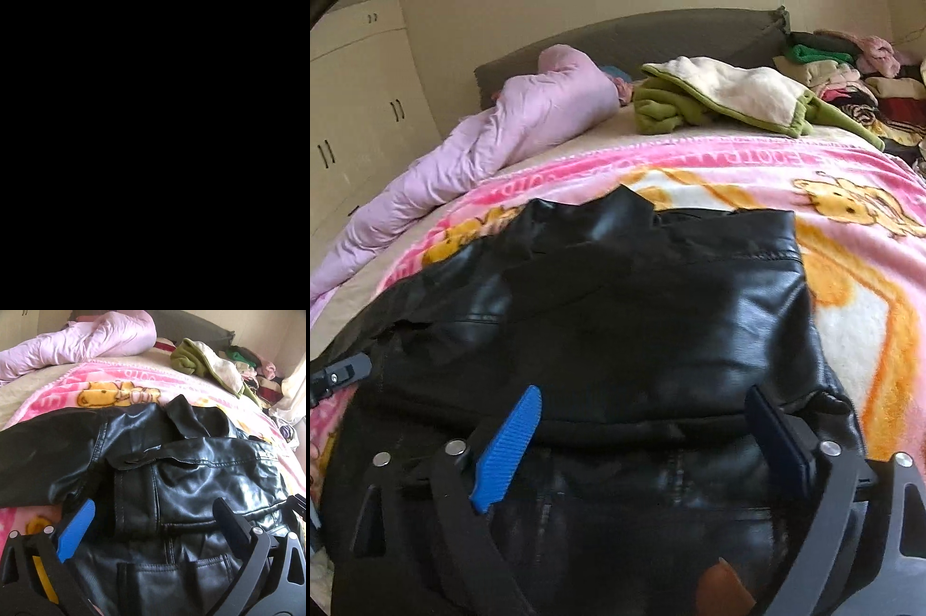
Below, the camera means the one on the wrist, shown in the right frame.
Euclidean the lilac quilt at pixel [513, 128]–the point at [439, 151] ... 25.2 cm
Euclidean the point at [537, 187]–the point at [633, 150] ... 21.6 cm
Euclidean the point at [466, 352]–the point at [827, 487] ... 25.9 cm
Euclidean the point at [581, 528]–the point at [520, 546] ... 3.9 cm
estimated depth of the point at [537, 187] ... 49.6 cm
